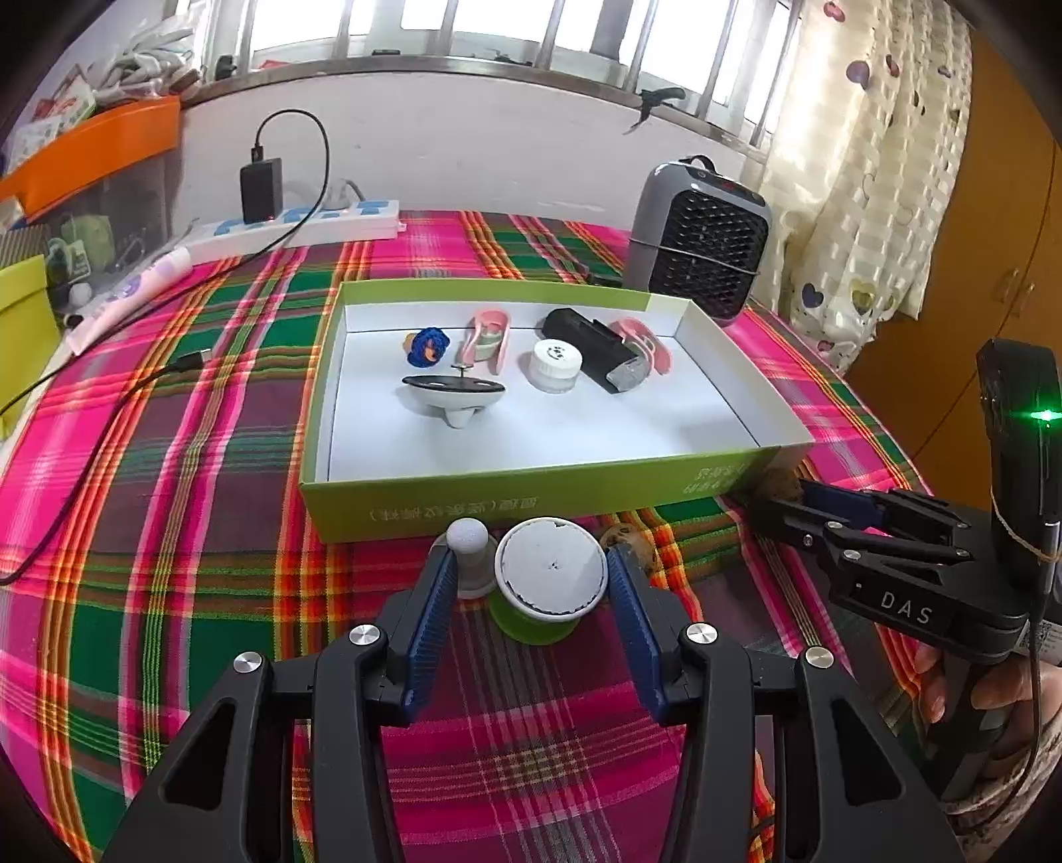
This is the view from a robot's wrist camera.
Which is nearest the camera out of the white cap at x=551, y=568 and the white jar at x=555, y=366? The white cap is nearer.
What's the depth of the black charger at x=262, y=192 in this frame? About 280 mm from the camera.
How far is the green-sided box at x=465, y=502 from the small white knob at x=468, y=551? Around 23 mm.
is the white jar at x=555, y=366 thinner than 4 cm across Yes
